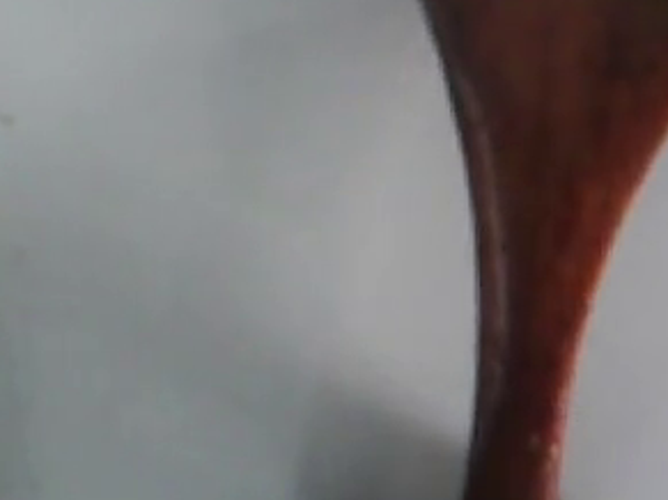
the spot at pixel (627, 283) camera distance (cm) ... 11
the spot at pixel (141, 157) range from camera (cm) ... 11
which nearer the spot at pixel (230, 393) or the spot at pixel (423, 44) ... spot at pixel (423, 44)
